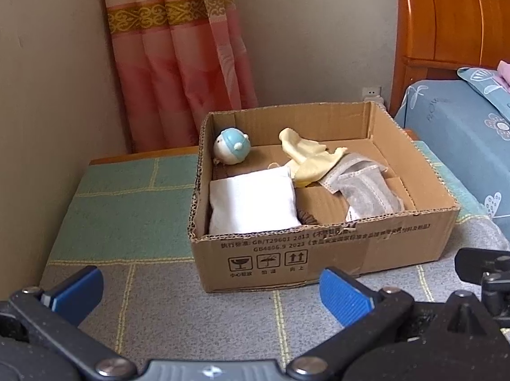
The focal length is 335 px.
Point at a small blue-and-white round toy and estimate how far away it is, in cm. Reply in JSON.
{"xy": [232, 152], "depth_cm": 42.8}
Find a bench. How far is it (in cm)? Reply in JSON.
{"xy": [125, 212], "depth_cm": 42.4}
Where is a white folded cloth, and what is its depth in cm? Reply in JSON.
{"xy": [251, 206], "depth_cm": 35.9}
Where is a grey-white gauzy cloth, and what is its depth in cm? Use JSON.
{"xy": [363, 189], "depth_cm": 34.4}
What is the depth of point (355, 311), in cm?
9.9
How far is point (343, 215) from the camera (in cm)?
35.0
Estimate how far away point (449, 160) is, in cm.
78.6
